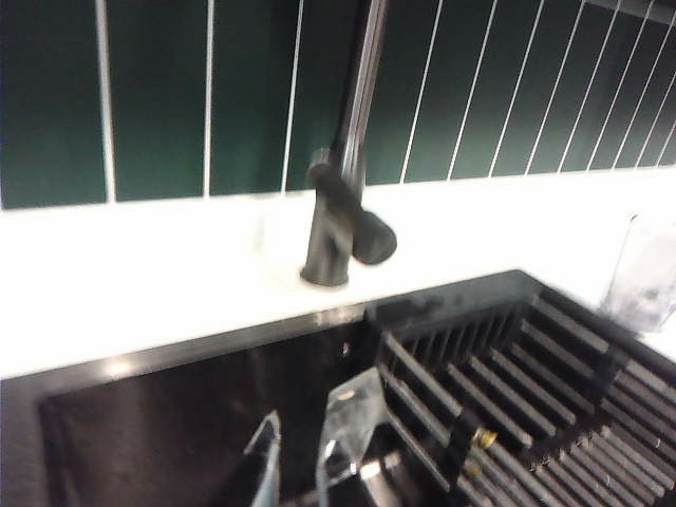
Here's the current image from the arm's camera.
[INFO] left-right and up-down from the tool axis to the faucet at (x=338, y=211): 0.1 cm right, 6.0 cm down
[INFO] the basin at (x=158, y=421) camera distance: 33.2 cm
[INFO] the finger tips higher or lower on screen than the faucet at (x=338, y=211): Lower
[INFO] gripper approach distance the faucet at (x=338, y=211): 25.0 cm
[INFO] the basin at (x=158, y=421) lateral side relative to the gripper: Left
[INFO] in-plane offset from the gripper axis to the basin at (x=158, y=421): 12.2 cm left, 18.3 cm down
